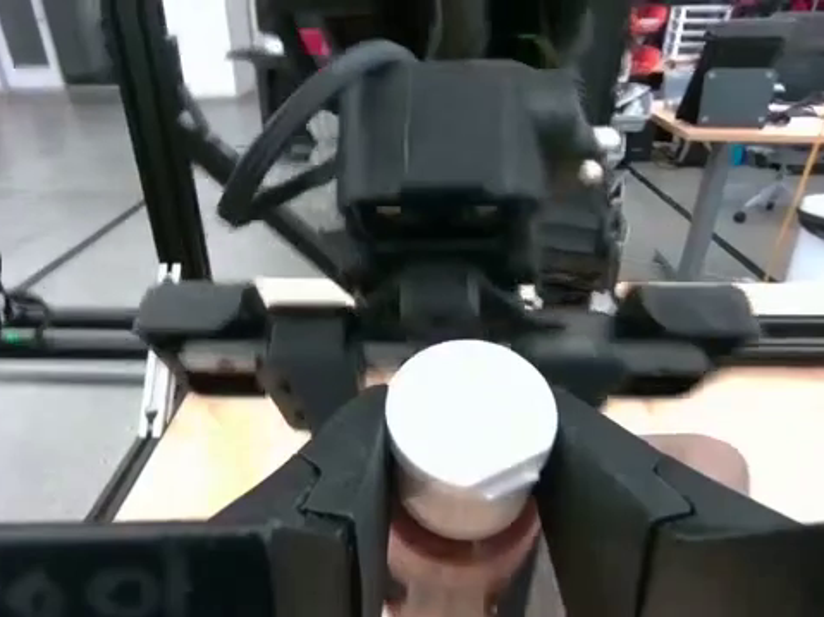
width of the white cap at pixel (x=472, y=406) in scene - 2.4 cm
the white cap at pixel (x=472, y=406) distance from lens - 8.6 cm
